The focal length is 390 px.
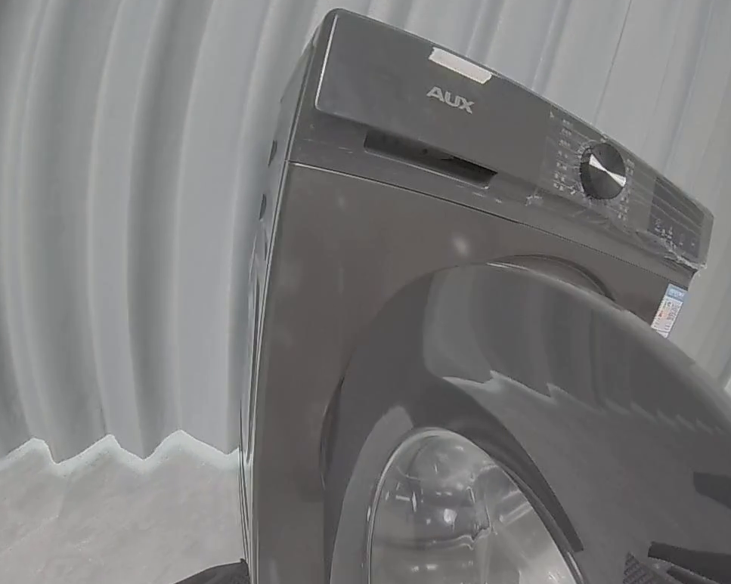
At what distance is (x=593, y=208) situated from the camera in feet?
1.242

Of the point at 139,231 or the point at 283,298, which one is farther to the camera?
the point at 139,231

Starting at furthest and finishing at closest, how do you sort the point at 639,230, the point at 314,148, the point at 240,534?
the point at 240,534
the point at 639,230
the point at 314,148

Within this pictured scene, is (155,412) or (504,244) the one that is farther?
(155,412)

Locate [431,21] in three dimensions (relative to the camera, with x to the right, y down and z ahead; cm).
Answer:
(12.3, -60.1, 79.1)

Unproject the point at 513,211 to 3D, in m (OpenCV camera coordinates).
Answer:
(0.139, -0.081, 0.362)

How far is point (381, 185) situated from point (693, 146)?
1443mm

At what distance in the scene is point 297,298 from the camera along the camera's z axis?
340mm

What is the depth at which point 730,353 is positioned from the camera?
1.706 meters

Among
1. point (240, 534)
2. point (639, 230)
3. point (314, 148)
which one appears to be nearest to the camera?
point (314, 148)

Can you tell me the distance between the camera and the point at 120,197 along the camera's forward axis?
0.708 metres

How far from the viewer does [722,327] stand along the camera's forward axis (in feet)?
5.140

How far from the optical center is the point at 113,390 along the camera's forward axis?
84.0cm

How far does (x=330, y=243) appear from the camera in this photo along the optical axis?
1.092 feet

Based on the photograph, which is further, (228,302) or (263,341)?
(228,302)

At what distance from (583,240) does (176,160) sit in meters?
0.743

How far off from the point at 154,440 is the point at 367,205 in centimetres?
89.8

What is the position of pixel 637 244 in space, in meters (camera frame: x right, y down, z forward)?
(0.331, -0.072, 0.420)

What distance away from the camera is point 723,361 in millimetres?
1706

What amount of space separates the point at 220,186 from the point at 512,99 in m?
0.601

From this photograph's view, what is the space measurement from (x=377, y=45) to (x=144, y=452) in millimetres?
993

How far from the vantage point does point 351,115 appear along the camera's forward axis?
29.1 cm

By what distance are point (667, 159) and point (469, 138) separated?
1.227 metres
